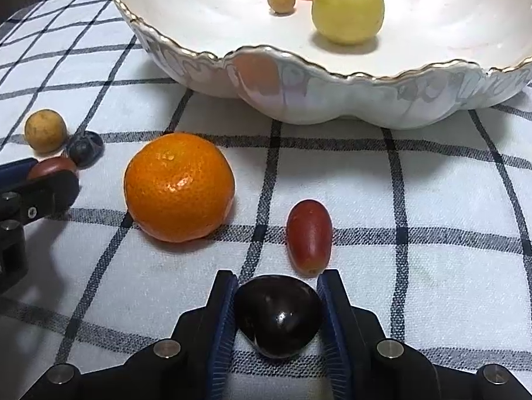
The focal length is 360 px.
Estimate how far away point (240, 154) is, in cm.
17.7
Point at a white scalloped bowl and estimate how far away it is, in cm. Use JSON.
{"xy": [462, 39], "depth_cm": 22.5}
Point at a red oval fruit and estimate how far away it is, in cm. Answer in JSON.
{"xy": [308, 233], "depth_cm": 13.1}
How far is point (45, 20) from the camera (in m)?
0.303
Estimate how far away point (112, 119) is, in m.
0.197
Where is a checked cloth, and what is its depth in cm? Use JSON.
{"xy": [491, 235], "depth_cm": 13.8}
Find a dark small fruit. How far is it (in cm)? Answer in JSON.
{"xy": [279, 312], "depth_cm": 10.3}
